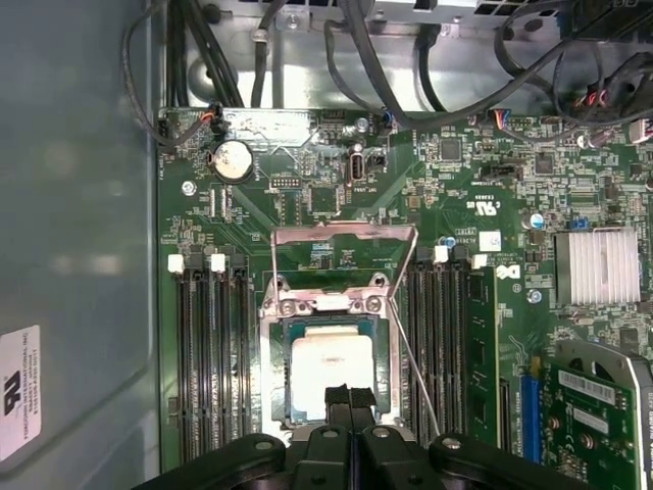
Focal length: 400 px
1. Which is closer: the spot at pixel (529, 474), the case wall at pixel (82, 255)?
the spot at pixel (529, 474)
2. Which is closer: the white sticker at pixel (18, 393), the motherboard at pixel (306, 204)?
the white sticker
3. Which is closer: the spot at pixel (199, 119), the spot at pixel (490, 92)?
the spot at pixel (199, 119)
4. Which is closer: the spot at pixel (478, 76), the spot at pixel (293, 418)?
the spot at pixel (293, 418)
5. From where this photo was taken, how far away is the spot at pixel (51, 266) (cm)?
11.8 centimetres, roughly.
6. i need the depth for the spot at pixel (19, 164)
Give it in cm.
The spot at pixel (19, 164) sits about 10.3 centimetres away.
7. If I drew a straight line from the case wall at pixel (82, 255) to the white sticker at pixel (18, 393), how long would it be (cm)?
That's roughly 4.9 centimetres.
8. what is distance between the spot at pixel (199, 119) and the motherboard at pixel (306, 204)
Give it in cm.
Estimated: 7.0 centimetres.
